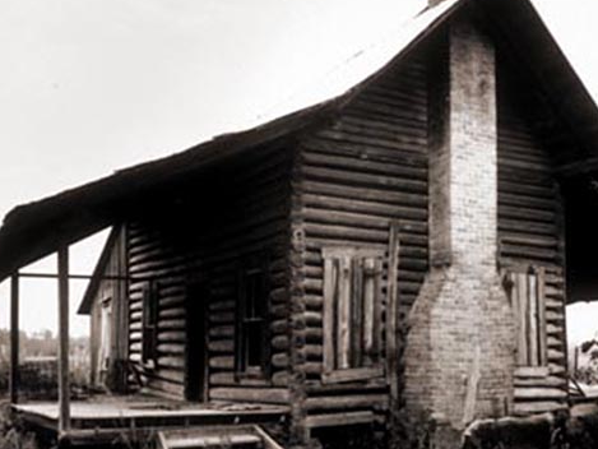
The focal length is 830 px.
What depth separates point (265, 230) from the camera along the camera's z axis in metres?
12.1

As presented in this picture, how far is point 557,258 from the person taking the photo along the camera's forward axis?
1372 centimetres

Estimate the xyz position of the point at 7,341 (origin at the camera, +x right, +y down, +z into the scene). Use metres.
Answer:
(-16.56, 6.67, 48.69)

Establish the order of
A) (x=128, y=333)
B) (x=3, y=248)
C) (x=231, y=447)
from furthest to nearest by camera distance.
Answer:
(x=128, y=333), (x=3, y=248), (x=231, y=447)

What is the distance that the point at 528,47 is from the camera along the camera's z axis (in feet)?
42.5

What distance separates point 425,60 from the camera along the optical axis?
13.0m

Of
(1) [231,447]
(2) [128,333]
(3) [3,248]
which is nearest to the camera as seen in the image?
(1) [231,447]

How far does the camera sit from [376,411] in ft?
38.8

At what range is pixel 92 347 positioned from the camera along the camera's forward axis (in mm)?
20206

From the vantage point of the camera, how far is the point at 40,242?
1140 cm

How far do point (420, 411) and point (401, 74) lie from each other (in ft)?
16.6

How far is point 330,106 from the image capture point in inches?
432

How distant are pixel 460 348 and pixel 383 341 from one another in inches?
45.6

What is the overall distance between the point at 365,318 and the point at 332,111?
2.95 meters

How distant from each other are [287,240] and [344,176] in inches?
52.1

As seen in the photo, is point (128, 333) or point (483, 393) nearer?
point (483, 393)

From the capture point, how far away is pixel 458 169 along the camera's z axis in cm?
1217

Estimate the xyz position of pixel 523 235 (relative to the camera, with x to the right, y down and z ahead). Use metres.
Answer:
(3.66, 0.17, 13.36)

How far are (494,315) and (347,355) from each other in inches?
88.6

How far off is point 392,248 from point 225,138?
3450 millimetres

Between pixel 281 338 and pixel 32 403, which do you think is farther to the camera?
pixel 32 403

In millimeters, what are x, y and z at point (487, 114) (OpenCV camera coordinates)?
(2878, -1685, 12578)
